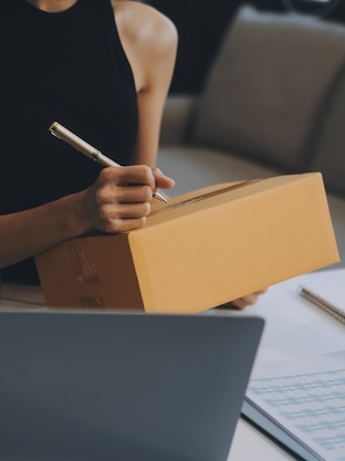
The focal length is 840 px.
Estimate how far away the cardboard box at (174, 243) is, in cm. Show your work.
Opposite edges: (42, 292), (331, 218)
Real size ≈ 37.9 cm
Size in the image = sqrt((331 - 42)^2 + (292 - 218)^2) = 298 px
Depth = focal length * real size / size in the image = 840 * 37.9 / 298 = 106.8 cm
